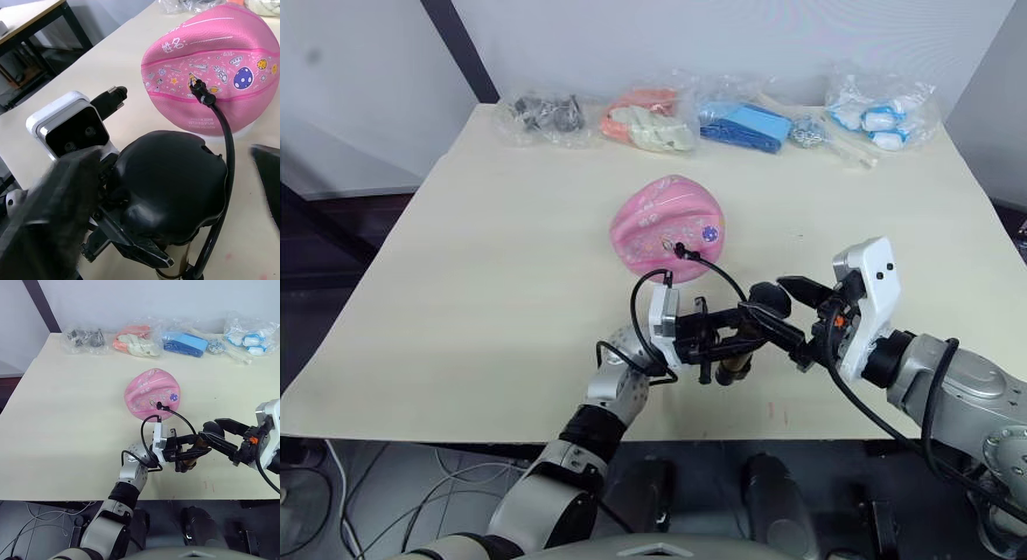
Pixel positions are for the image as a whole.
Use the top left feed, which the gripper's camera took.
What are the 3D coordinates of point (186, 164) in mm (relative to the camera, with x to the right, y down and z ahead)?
(19, 10, 91)

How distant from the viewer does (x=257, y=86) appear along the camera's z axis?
22.5 cm

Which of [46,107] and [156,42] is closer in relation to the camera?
[46,107]

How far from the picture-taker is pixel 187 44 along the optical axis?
0.262 m

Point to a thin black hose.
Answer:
(227, 146)

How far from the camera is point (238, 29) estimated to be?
22.7 centimetres

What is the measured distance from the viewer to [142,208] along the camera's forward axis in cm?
8.8

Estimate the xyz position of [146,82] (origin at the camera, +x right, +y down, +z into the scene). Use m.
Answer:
(0.010, -0.079, 0.308)

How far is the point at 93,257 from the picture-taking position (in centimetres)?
16.3

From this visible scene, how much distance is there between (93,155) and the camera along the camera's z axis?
8.9cm

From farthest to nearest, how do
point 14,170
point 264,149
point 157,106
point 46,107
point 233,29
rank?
point 14,170 > point 157,106 > point 233,29 > point 46,107 > point 264,149

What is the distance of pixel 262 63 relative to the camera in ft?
0.717

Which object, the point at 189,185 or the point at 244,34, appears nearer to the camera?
the point at 189,185

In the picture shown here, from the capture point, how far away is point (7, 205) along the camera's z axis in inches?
10.18

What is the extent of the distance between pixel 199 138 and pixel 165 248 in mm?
54

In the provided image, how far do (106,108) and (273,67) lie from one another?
17.6cm

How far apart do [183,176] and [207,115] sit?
18.9 cm
